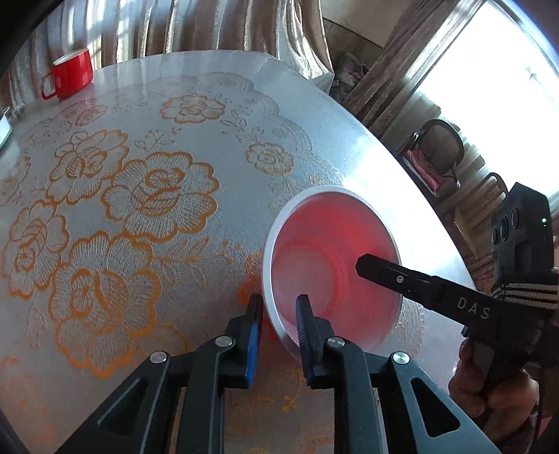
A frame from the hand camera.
Q: Locate a chair and estimate the distance from the camera (cm).
A: (x=440, y=150), 135.0 centimetres
Q: Give the 3D distance separating the spot at pixel (x=160, y=136) and the spot at pixel (x=310, y=180).
A: Around 18.4 centimetres, point to point.
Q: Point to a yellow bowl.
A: I can't tell, because I don't see any yellow bowl.
